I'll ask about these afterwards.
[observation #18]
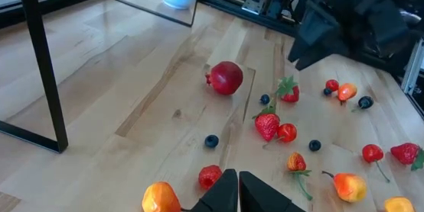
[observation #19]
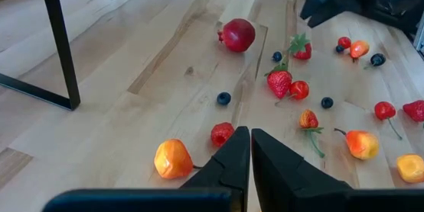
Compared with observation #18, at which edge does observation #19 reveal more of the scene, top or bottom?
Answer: Bottom
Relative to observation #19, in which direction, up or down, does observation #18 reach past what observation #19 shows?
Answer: Up
